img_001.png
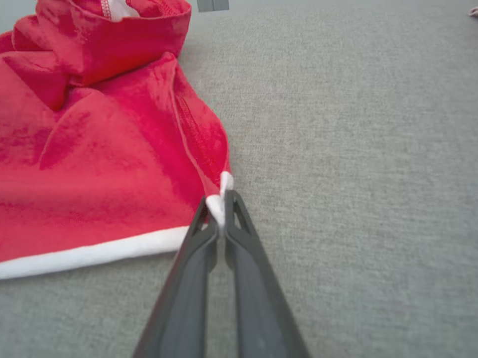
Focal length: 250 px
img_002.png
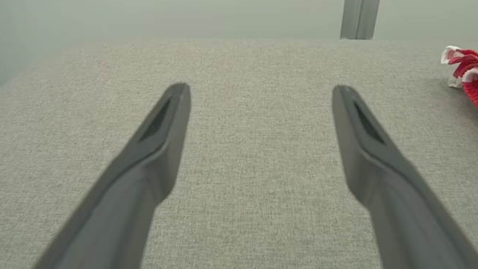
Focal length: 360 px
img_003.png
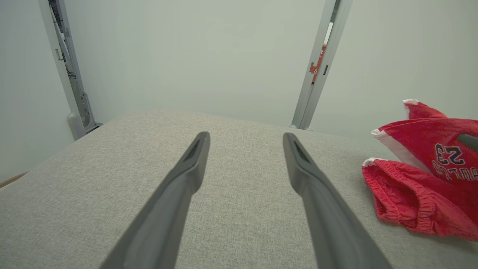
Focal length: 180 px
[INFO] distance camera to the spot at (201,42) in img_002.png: 0.49 metres.
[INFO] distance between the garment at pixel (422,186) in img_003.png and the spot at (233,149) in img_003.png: 0.28 metres.
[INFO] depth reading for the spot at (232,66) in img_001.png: 0.20 metres.
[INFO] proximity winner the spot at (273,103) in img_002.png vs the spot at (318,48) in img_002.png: The spot at (273,103) in img_002.png.
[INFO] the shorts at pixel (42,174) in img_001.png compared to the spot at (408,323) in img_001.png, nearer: The spot at (408,323) in img_001.png.
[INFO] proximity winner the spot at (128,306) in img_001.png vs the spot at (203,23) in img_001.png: The spot at (128,306) in img_001.png.
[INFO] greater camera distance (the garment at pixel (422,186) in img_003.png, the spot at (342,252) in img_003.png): The garment at pixel (422,186) in img_003.png.
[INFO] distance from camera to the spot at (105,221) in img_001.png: 0.12 metres.
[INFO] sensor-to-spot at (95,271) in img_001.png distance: 0.11 metres.
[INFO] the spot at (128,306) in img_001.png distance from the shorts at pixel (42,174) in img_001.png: 0.09 metres.
